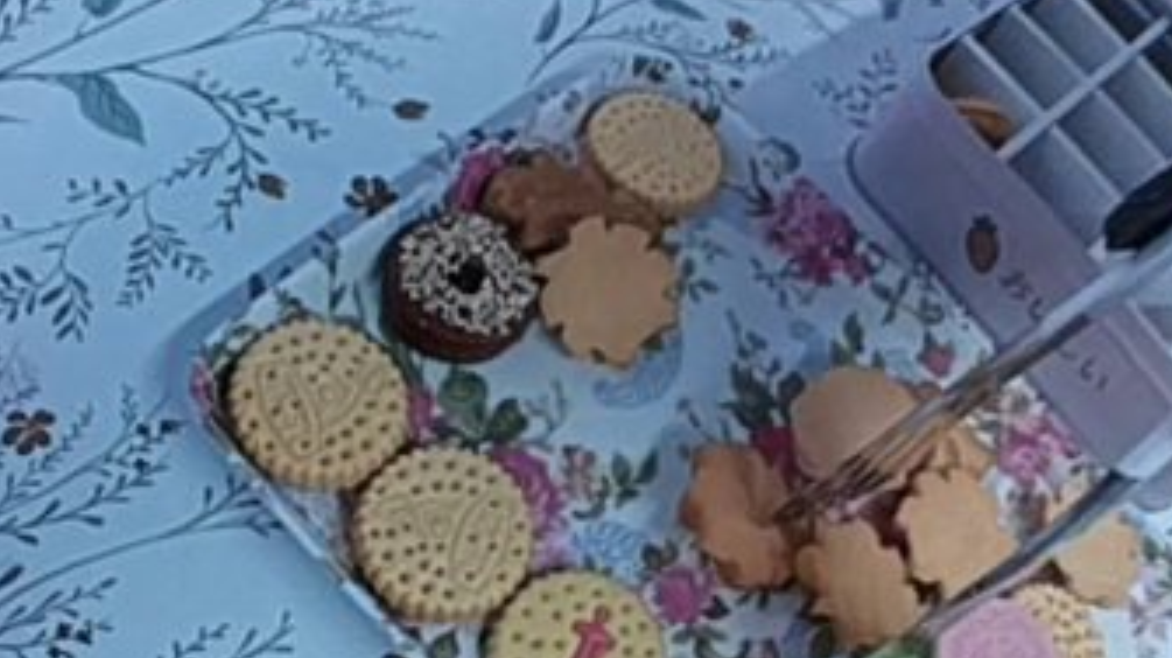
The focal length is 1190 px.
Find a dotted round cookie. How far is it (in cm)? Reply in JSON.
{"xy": [442, 523], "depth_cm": 30.9}
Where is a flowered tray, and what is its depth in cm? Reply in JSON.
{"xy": [792, 285], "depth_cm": 38.6}
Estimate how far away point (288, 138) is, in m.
0.37
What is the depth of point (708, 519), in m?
0.32
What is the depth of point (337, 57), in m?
0.39
